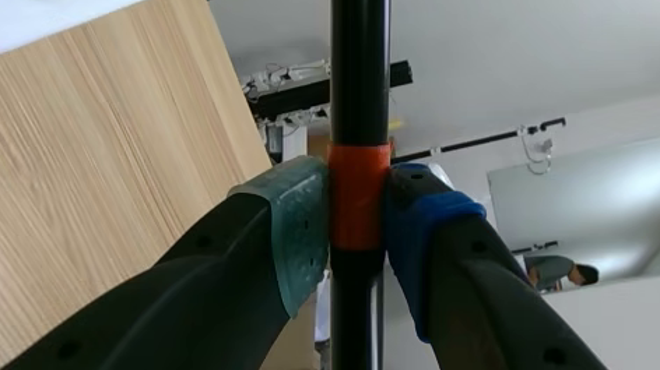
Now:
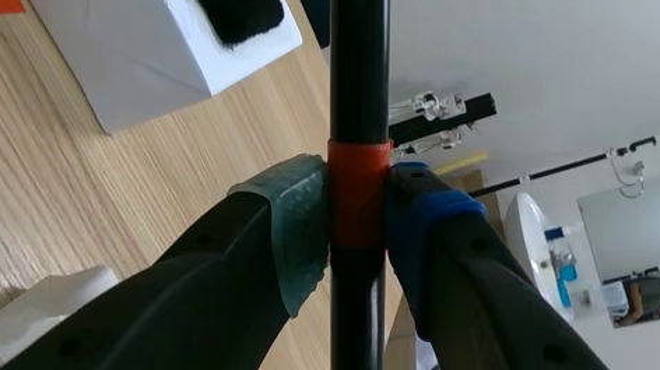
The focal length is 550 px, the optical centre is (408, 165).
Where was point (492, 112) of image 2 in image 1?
[408, 80]
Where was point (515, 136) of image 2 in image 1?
[429, 105]
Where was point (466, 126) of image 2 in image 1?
hidden
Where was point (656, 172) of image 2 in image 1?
[563, 151]
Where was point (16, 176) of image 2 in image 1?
out of view
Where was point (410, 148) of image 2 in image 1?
[320, 112]
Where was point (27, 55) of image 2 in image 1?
out of view
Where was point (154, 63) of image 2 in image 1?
out of view
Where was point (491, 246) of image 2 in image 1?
on the gripper
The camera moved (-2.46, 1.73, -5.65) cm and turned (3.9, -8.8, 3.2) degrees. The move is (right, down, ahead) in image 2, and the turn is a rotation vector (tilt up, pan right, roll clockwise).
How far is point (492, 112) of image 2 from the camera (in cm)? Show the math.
Match in image 1: (408, 80)
Lens distortion: small
With the camera's turn undone = (408, 80) rotated by (-3.9, 8.8, -3.2) degrees = (489, 115)
Disparity in x = 489 - 492 = -3 px, too small to triangulate
Estimated depth ≈ 197.7 cm
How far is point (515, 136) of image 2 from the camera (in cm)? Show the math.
Match in image 1: (429, 105)
Lens distortion: small
With the camera's turn undone = (429, 105) rotated by (-3.9, 8.8, -3.2) degrees = (512, 139)
Disparity in x = 512 - 515 = -3 px, too small to triangulate
Estimated depth ≈ 239.2 cm
